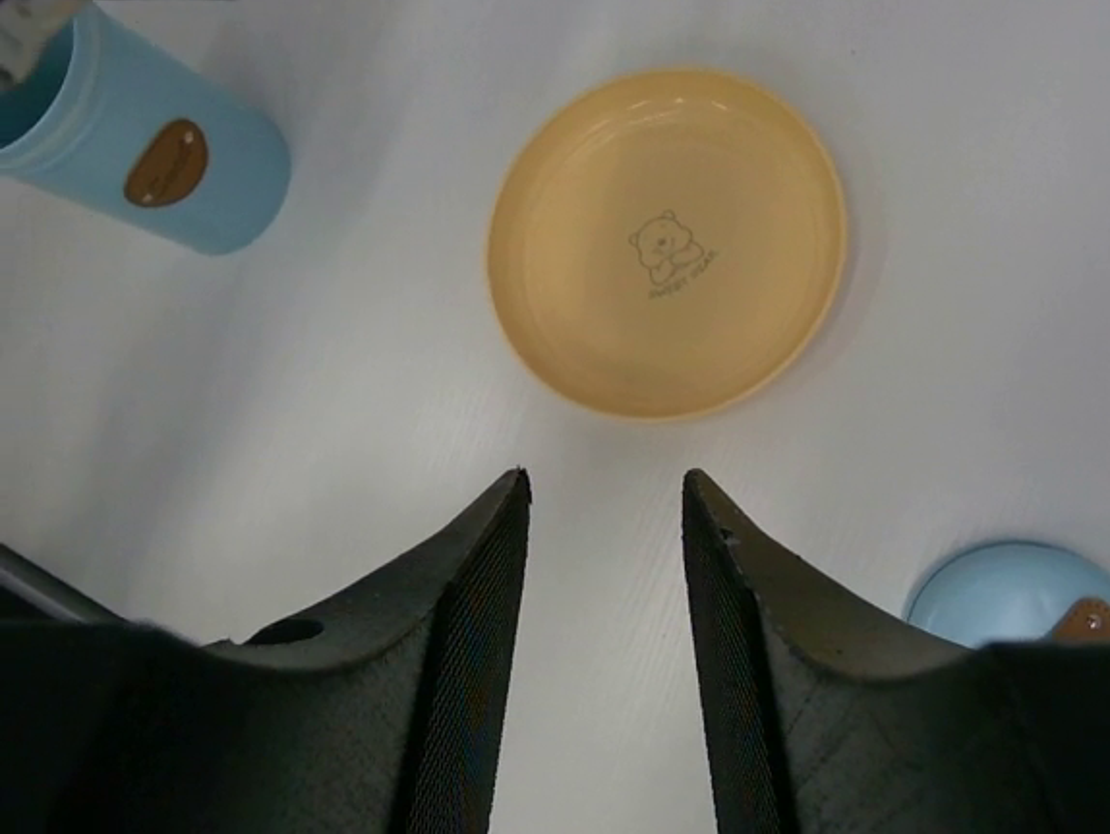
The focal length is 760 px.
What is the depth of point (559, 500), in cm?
42.5
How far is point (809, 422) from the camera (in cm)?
39.6
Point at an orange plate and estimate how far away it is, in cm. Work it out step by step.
Position in the image: (668, 233)
Edge pixels: (490, 245), (844, 245)
Size in the image = 844 - 490 = 354 px
Actual size: about 19.6 cm
Distance from the camera = focal length * actual size / size in the image = 760 * 19.6 / 354 = 42.1 cm
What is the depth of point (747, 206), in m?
0.417
